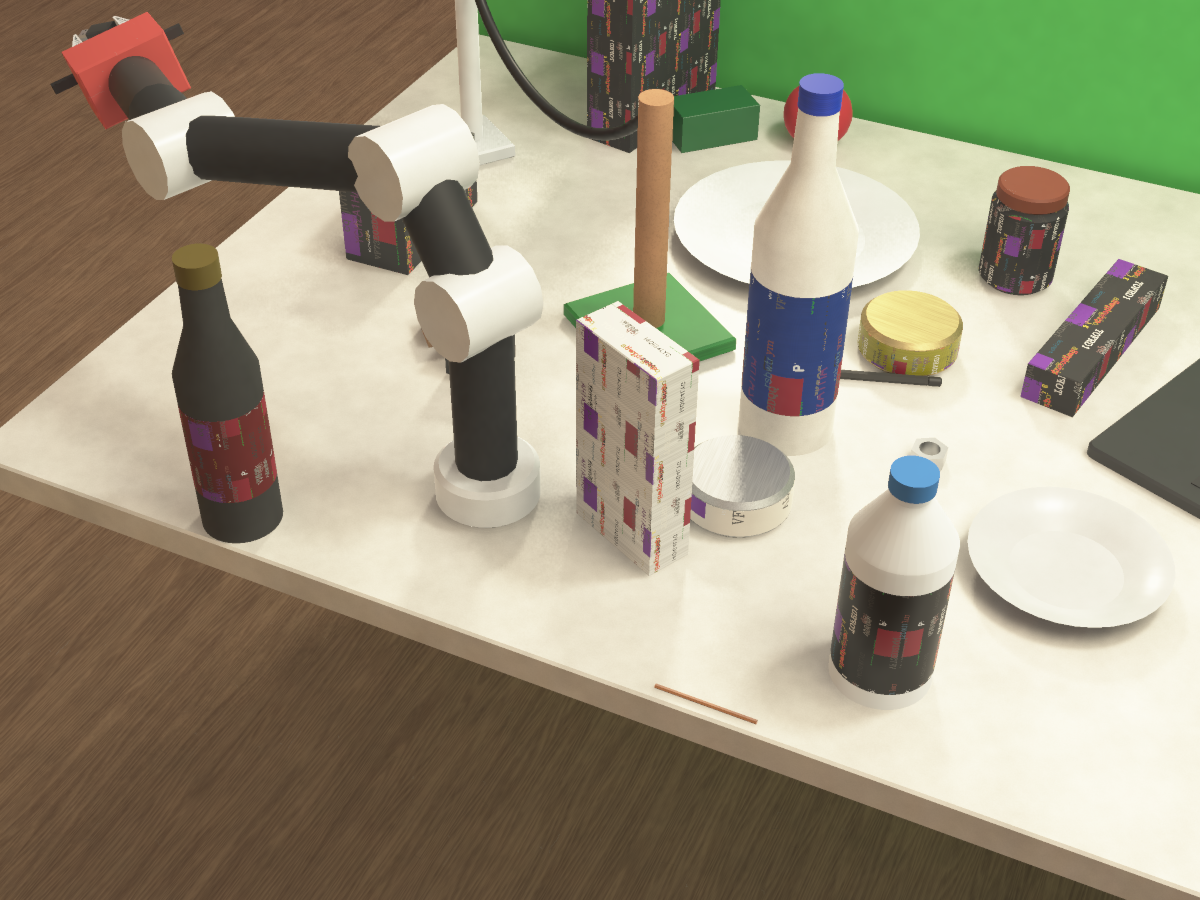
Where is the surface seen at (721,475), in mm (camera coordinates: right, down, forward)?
(90, 19, 1190)

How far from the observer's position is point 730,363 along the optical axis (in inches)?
53.28

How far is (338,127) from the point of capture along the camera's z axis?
110.1 centimetres

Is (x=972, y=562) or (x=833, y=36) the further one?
(x=833, y=36)

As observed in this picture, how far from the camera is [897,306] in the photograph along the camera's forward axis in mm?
1358

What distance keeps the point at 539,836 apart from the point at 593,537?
807 mm

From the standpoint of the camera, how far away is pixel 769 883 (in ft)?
6.05

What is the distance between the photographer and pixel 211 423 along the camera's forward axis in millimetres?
1108

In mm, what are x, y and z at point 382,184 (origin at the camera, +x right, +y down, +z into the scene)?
(-145, -177, 1069)

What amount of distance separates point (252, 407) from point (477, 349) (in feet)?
0.54

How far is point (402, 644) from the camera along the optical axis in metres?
2.12

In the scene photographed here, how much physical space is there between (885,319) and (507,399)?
1.216 feet

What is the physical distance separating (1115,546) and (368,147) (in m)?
0.61

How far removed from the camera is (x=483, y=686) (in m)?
2.07

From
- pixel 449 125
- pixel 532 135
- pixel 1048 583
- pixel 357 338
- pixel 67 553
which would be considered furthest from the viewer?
pixel 67 553

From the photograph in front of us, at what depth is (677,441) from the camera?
109.2cm

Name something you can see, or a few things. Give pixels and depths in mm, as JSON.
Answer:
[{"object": "box", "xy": [635, 435], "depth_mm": 1092}, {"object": "pencil", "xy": [891, 378], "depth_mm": 1329}]

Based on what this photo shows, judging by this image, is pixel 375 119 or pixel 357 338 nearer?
pixel 357 338
